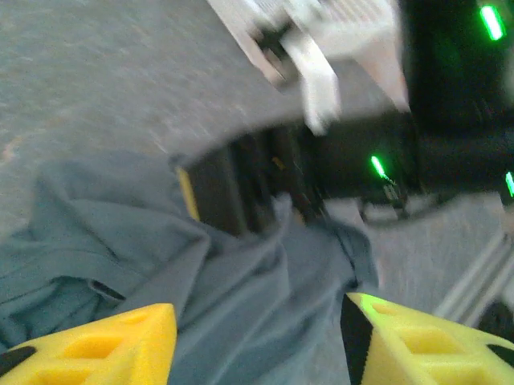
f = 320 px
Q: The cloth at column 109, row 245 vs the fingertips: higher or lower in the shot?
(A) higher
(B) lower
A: (A) higher
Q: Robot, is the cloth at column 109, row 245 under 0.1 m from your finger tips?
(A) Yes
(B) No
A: (B) No
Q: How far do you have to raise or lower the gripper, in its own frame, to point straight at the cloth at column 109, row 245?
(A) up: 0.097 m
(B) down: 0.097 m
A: (B) down: 0.097 m
